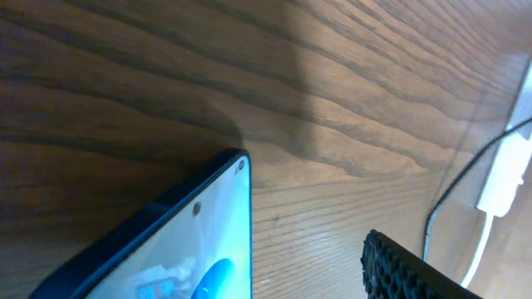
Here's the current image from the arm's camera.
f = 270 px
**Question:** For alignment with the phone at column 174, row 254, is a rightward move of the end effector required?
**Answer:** No.

